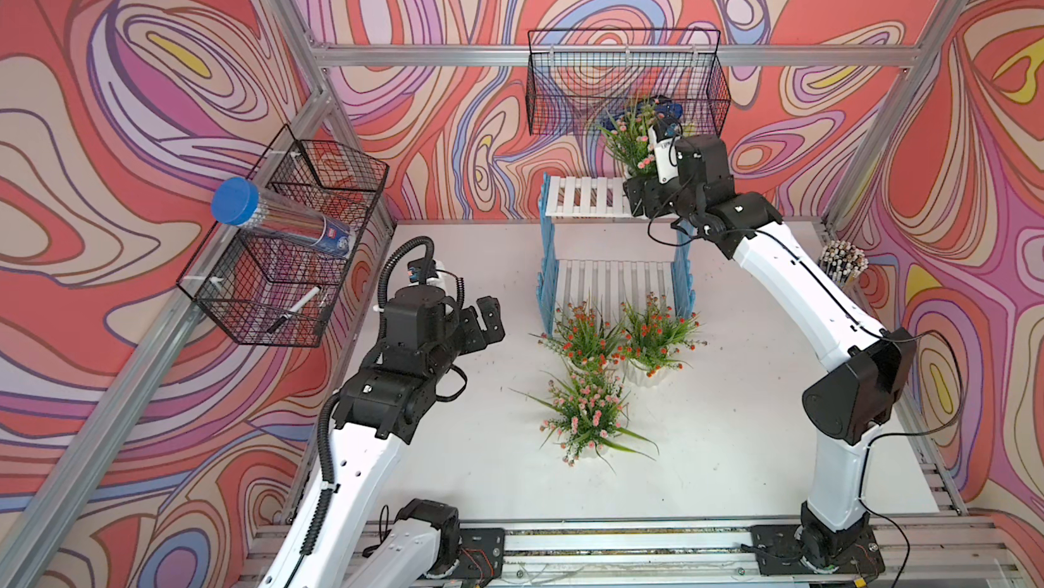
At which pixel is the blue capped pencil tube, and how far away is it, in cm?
(272, 215), 66.3 cm
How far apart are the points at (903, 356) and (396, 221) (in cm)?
116.4
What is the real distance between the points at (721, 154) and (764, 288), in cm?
18.0
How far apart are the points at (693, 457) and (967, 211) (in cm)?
65.2
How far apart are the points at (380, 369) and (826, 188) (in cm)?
112.7
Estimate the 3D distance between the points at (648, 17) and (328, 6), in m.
0.59
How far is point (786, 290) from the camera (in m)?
0.54
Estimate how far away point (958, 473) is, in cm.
85.4
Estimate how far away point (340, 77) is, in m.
0.95
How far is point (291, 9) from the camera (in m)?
0.83
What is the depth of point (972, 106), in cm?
80.8
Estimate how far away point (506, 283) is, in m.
1.09
